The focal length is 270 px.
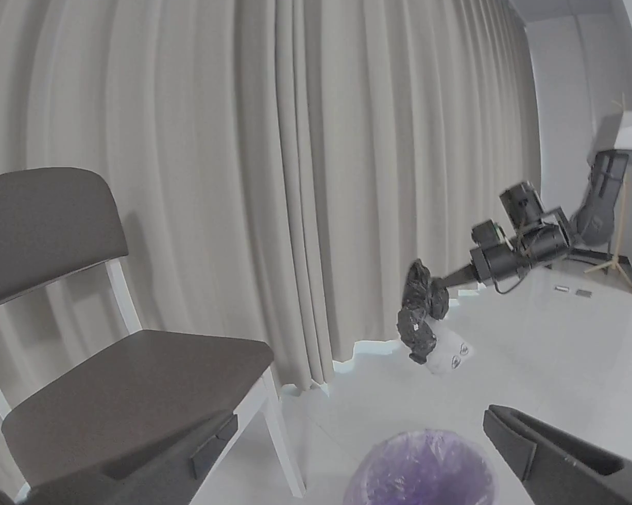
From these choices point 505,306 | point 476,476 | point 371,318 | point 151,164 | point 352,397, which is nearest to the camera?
point 476,476

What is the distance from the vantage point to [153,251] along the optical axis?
2.076 feet

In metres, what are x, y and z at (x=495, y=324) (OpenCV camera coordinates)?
(0.937, 0.363, 1.170)

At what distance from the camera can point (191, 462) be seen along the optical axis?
63mm

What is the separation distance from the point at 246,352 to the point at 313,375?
570 mm

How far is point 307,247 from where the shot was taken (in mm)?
820

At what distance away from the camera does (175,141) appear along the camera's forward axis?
63.3cm

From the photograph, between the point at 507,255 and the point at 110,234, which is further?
the point at 110,234

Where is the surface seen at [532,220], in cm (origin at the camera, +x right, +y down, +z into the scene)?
(30.0, -5.3, 30.1)

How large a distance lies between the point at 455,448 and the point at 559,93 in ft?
11.65

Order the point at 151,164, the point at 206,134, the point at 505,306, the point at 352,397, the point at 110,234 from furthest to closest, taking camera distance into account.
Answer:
the point at 505,306, the point at 352,397, the point at 206,134, the point at 151,164, the point at 110,234

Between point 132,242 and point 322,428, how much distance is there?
2.516 ft

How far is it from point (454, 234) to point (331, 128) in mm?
932

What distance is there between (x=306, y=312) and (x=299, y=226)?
10.82 inches

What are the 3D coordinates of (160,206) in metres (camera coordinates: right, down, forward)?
(-0.376, -0.117, 0.606)

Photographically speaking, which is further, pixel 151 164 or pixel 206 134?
pixel 206 134

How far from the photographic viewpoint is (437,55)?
1146 mm

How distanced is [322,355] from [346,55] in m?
1.10

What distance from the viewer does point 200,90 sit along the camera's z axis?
64.4 cm

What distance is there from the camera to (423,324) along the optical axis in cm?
39.5

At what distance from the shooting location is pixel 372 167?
1.00 m

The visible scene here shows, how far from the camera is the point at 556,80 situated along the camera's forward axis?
1.93 m

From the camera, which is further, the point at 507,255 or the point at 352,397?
the point at 352,397
